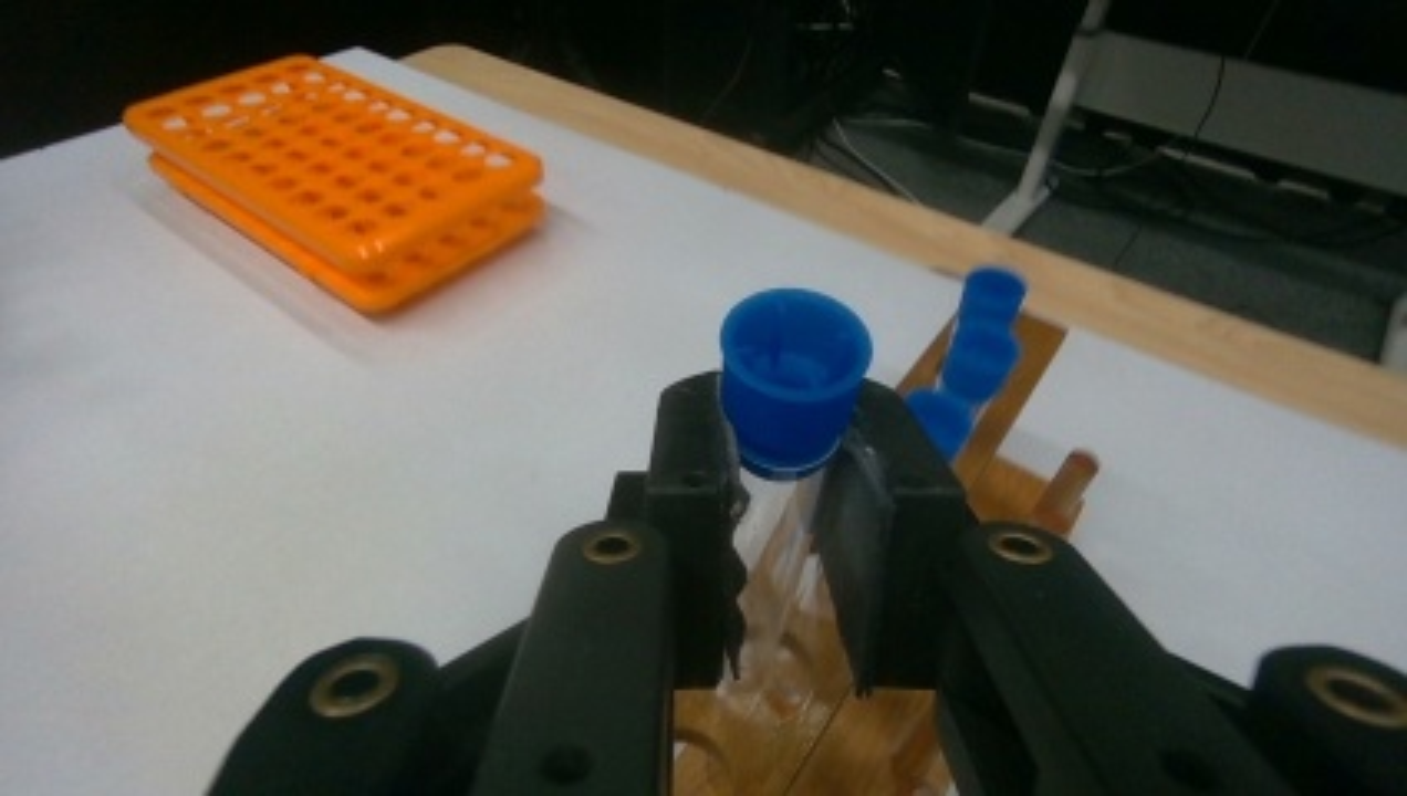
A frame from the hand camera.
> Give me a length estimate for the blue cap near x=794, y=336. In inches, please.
0.9
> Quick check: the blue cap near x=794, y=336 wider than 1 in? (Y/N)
N
